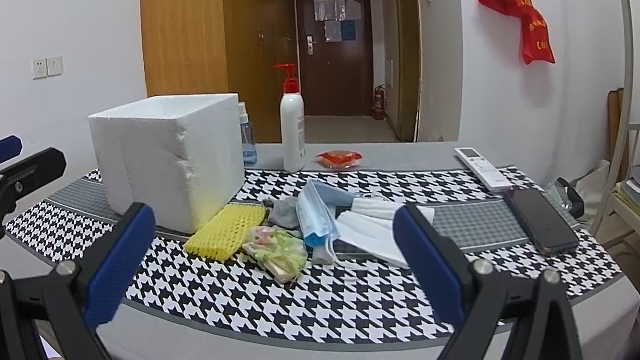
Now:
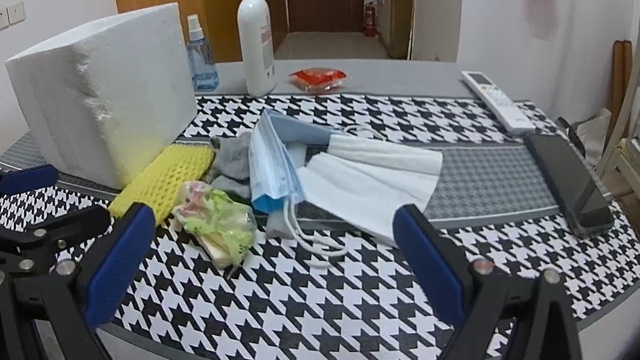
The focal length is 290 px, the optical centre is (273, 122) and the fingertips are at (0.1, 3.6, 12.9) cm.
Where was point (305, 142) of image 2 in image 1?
[334, 204]
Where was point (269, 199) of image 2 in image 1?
[315, 237]
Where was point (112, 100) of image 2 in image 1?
[196, 164]
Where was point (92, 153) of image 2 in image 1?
[173, 202]
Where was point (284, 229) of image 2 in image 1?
[325, 257]
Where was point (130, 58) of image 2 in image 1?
[209, 134]
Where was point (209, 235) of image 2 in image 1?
[275, 259]
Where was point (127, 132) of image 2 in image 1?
[202, 189]
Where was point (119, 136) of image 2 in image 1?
[197, 191]
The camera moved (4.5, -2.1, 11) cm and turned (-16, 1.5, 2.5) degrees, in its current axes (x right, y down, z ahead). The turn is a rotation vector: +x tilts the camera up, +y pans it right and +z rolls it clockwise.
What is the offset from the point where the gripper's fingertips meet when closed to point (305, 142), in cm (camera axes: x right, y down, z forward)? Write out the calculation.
In image 1: (334, 204)
Lens distortion: too large to triangulate
Depth by eye ≈ 29.1 cm
Right of the camera = (x - centre x) × depth / focal length = (305 - 273) × 29.1 / 290 = 3.2 cm
Down from the camera = (y - centre y) × depth / focal length = (142 - 122) × 29.1 / 290 = 2.0 cm
From the fingertips = (right, down, depth) - fingertips = (3.2, 2.0, 29.1) - (0.1, 3.6, 12.9) = (3.1, -1.6, 16.2) cm
Is that point where the fingertips would close? no
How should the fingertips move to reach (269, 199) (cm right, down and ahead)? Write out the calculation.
In image 1: (315, 237)
Lens distortion: too large to triangulate
Depth by eye ≈ 21.3 cm
Right of the camera = (x - centre x) × depth / focal length = (269 - 273) × 21.3 / 290 = -0.3 cm
Down from the camera = (y - centre y) × depth / focal length = (199 - 122) × 21.3 / 290 = 5.7 cm
From the fingertips = (right, down, depth) - fingertips = (-0.3, 5.7, 21.3) - (0.1, 3.6, 12.9) = (-0.4, 2.1, 8.4) cm
Is that point where the fingertips would close? no
